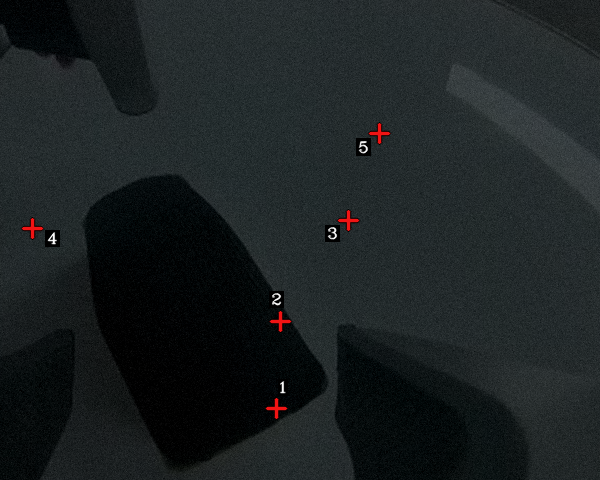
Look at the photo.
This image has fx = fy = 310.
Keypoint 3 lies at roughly 6.5 inches from the camera.
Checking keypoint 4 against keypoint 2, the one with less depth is keypoint 2.
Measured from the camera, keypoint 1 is 3.4 inches away.
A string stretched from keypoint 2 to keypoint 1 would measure 1.0 inches.
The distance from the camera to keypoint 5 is 8.2 inches.
